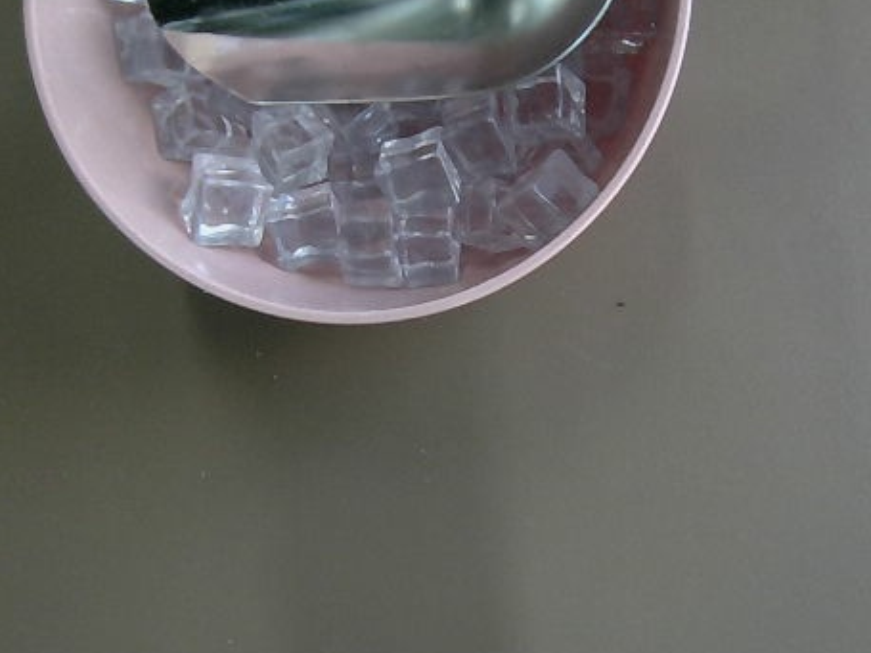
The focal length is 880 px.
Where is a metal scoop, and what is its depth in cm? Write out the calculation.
Position in the image: (286, 6)
Opposite edges: (150, 9), (605, 9)
Apparent size = 605 - 150 = 455 px
Physical size ~ 13.8 cm
Depth = focal length * physical size / apparent size = 880 * 13.8 / 455 = 26.7 cm
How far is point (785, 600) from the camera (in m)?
0.355
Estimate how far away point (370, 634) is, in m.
0.363
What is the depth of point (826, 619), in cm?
35.4
